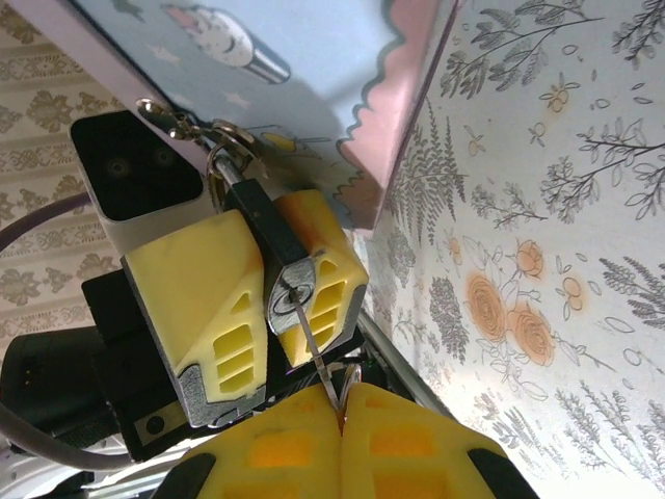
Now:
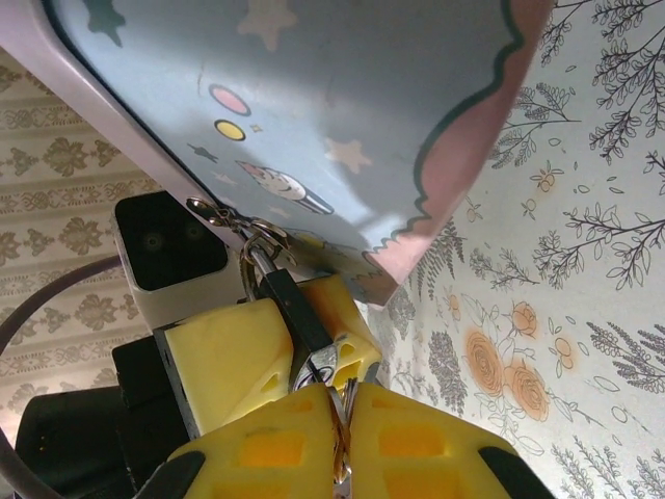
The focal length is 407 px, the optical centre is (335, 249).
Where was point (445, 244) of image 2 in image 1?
[445, 184]
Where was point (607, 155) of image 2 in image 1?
[634, 57]
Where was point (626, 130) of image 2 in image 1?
[660, 21]
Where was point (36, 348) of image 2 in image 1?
[42, 308]
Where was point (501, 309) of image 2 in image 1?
[505, 249]
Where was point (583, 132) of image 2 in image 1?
[605, 32]
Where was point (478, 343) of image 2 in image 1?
[480, 288]
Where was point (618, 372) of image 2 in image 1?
[634, 312]
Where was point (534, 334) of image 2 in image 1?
[540, 274]
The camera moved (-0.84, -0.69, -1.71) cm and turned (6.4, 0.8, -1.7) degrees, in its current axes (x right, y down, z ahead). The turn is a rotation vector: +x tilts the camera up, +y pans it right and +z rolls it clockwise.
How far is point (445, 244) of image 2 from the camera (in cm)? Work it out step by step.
In image 1: (445, 184)
Lens distortion: small
Without the rotation = (445, 184) rotated by (-6.4, -0.8, 1.7) degrees = (439, 233)
Shift in y = 233 - 244 = -11 px
Pixels from centre = 233 - 249 = -16 px
Depth = (focal length · move down - pixels from centre · move ahead) / shift = (407 · (-0.69) - (-16) · (-1.71)) / (-11) = (-280.83 - 27.36) / (-11) = -308.19 / (-11) = 28.0 cm
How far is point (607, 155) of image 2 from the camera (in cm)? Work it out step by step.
In image 1: (634, 57)
Lens distortion: small
Without the rotation = (634, 57) rotated by (-6.4, -0.8, 1.7) degrees = (617, 120)
Shift in y = 120 - 155 = -35 px
Pixels from centre = 120 - 249 = -129 px
Depth = (focal length · move down - pixels from centre · move ahead) / shift = (407 · (-0.69) - (-129) · (-1.71)) / (-35) = (-280.83 - 220.59) / (-35) = -501.42 / (-35) = 14.3 cm
